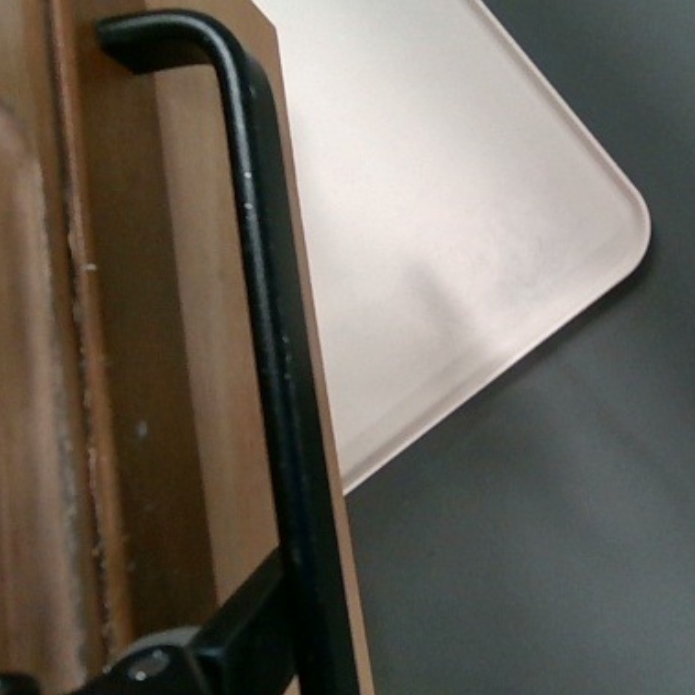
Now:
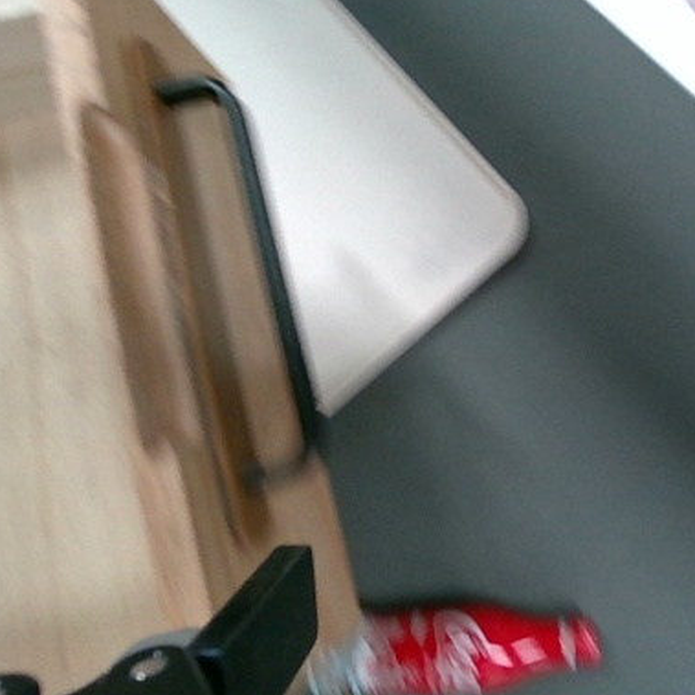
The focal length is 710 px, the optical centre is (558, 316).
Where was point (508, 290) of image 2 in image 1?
[622, 325]
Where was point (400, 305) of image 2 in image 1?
[477, 335]
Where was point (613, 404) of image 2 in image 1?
out of view
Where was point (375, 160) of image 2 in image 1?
[454, 139]
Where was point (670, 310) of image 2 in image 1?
out of view
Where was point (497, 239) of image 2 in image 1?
[609, 256]
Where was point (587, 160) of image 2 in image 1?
out of view
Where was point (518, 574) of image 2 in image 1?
out of view
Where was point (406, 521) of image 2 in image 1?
[468, 623]
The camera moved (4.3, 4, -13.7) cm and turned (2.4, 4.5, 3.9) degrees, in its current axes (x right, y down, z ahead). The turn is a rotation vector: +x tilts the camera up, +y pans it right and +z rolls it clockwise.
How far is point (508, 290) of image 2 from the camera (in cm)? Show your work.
Same point in image 1: (622, 325)
Lens distortion: small
Corrected for the turn = (622, 325) rotated by (-2.4, -4.5, -3.9) degrees = (568, 352)
Parallax in y = 352 - 290 = 62 px
Pixels from centre = 352 - 316 = 36 px
Depth = (focal length · move down - pixels from centre · move ahead) / parallax = (710 · 4 - 36 · (-13.7)) / 62 = (2840 - (-493.2)) / 62 = 3333.2 / 62 = 53.8 cm
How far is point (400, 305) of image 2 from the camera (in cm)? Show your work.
Same point in image 1: (477, 335)
Lens distortion: small
Corrected for the turn = (477, 335) rotated by (-2.4, -4.5, -3.9) degrees = (422, 373)
Parallax in y = 373 - 305 = 68 px
Pixels from centre = 373 - 316 = 57 px
Depth = (focal length · move down - pixels from centre · move ahead) / parallax = (710 · 4 - 57 · (-13.7)) / 68 = (2840 - (-780.9)) / 68 = 3620.9 / 68 = 53.2 cm
